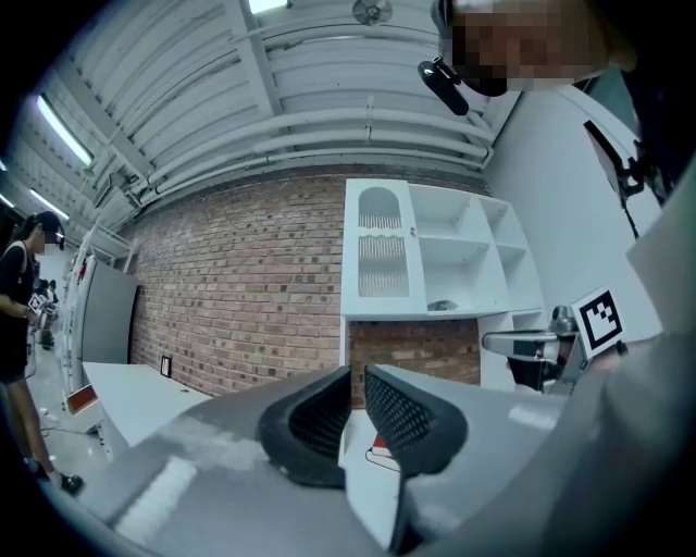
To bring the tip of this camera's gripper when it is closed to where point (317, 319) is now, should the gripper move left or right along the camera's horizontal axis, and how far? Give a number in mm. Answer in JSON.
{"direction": "left", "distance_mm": 197}

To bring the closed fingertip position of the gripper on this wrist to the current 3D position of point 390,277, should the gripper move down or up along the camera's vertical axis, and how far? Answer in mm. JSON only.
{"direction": "up", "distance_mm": 70}

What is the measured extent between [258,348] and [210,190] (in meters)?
1.650

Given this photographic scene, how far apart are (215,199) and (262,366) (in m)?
1.516

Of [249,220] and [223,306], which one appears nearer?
[223,306]

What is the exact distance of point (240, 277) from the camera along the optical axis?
93.0 cm

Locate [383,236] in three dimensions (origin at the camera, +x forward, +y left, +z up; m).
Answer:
(0.623, -0.121, 0.181)

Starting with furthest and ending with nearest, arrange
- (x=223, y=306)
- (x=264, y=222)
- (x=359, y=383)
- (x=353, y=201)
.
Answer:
(x=264, y=222) > (x=223, y=306) > (x=359, y=383) > (x=353, y=201)

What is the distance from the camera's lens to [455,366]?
749mm

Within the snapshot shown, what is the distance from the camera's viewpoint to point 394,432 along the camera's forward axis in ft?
0.244

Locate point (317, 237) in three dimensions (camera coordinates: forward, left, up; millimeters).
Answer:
(994, 222, 282)

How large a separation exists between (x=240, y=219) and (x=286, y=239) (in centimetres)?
48.6

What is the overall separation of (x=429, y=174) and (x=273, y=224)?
1.310m

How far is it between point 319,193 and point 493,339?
127.4cm

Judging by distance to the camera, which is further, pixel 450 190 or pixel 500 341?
pixel 450 190

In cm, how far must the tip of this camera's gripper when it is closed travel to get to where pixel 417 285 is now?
50.2

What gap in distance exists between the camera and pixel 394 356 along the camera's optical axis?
2.564 feet

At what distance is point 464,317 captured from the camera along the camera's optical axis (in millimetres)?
661

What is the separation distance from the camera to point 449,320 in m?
0.823

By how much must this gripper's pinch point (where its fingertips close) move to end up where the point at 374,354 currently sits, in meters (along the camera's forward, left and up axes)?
(0.678, -0.104, -0.308)

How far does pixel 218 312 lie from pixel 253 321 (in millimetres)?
292

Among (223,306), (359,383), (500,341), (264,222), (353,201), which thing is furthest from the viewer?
(264,222)

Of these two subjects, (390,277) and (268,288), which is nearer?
(390,277)

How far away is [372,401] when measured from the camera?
0.099 metres

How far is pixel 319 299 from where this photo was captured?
880 mm

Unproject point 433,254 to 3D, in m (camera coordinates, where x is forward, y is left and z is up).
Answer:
(0.759, -0.400, 0.142)

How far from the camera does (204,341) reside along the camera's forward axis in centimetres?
81.3
